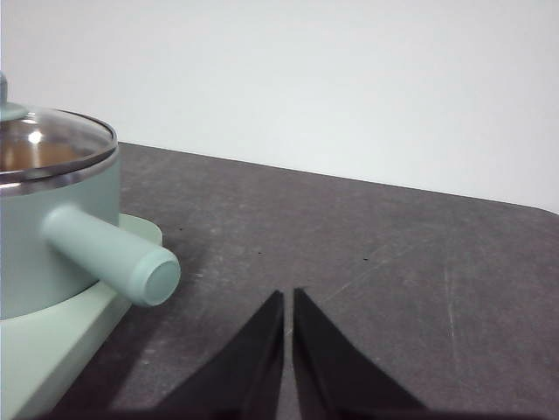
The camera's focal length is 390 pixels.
Report the depth value at the surface at x=300, y=335.
=> 97mm
Between the surface at x=319, y=93 and the surface at x=123, y=353, what's the distance?
=> 526mm
Which is further off, the surface at x=431, y=391 or the surface at x=446, y=65?
=> the surface at x=446, y=65
Looking at this photo, what's the depth of the surface at x=148, y=87?
=> 710mm
Find the distance between the surface at x=123, y=353 and the camera.
=> 295mm
What's the camera's distance to the surface at x=319, y=93?
=> 682mm
Compute the depth of the surface at x=208, y=143 in camera coordinates.
=> 739mm
Please give distance of the surface at x=446, y=65 from the surface at x=148, y=87.
=> 512mm
